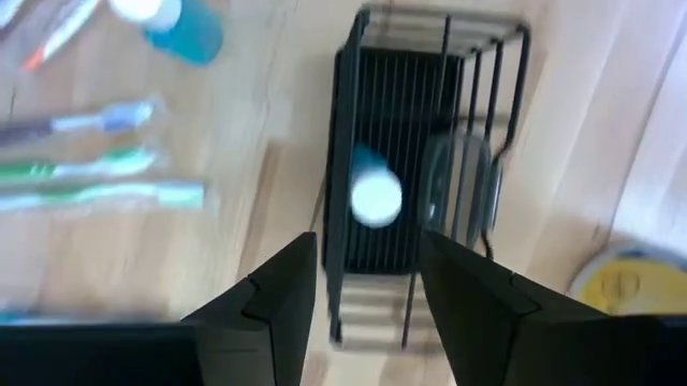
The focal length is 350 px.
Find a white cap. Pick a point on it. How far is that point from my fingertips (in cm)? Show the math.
Where the fingertips would meet: at (376, 249), depth: about 10.9 cm
White cap: at (374, 197), depth: about 15.3 cm
Forward = object depth - fingertip depth = 15.3 - 10.9 = 4.4 cm
Right of the fingertips: about 0.3 cm
Down from the fingertips: about -1.5 cm
Straight-line distance = sqrt(forward^2 + right^2 + down^2) = sqrt(4.4^2 + 0.3^2 + (-1.5)^2) = 4.7 cm
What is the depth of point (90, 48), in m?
0.23
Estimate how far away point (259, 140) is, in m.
0.24
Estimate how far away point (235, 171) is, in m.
0.25
